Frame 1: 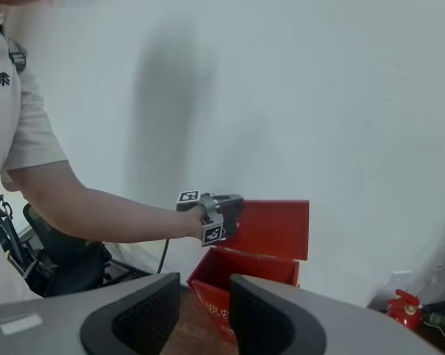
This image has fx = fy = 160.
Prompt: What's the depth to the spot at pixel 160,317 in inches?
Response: 2.8

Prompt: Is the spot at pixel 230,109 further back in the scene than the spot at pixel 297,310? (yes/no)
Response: Yes.

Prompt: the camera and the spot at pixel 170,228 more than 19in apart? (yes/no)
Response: No.

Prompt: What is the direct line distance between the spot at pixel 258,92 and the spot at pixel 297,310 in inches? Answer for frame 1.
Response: 17.6

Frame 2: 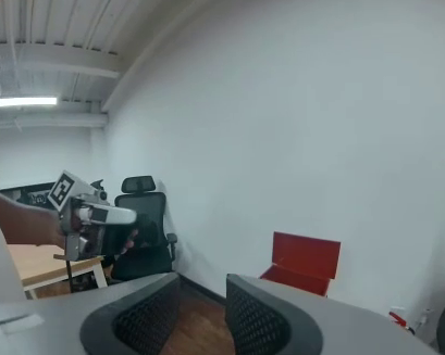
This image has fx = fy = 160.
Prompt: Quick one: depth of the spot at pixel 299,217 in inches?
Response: 27.9

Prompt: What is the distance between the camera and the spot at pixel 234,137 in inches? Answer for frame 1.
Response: 17.9

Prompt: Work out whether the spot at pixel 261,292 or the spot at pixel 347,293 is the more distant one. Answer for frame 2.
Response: spot at pixel 347,293

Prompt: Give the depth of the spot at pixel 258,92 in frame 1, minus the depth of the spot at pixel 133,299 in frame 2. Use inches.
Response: 13.6

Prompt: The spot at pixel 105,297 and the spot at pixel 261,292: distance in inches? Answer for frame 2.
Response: 3.3

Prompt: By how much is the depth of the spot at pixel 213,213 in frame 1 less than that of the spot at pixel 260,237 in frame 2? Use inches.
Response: 16.5

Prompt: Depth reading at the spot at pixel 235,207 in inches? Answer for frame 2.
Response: 35.1

